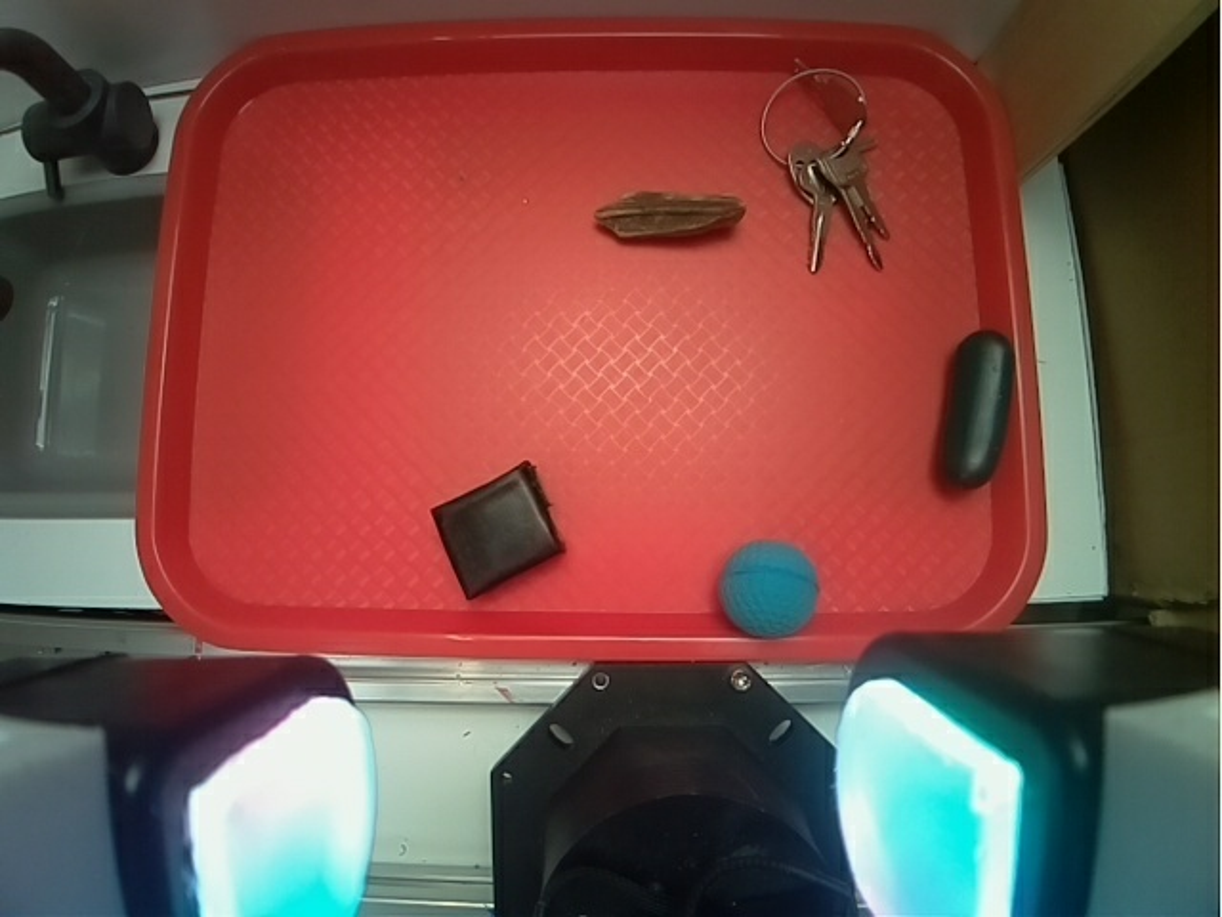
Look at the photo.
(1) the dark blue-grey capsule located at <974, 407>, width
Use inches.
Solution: ~1.1 inches
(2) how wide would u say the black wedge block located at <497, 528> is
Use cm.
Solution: ~4.8 centimetres
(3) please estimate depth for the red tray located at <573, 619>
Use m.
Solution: ~0.284 metres
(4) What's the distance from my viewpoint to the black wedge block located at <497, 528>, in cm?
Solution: ~27.8 centimetres
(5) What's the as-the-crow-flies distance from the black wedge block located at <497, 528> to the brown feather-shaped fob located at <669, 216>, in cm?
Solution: ~16.7 centimetres
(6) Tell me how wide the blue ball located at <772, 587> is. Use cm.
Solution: ~4.1 centimetres
